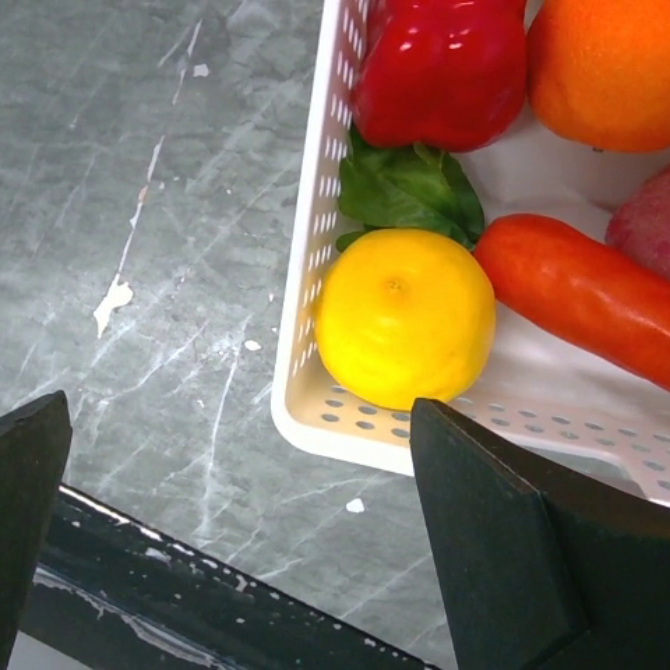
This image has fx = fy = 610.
Cropping slivers off the image's upper edge, which object is lost sooner, the red pepper at (443, 73) or the lemon?
Answer:
The red pepper
Should the operator aim the camera further left or right to frame the white perforated basket at (554, 398) in the middle?
Answer:
Right
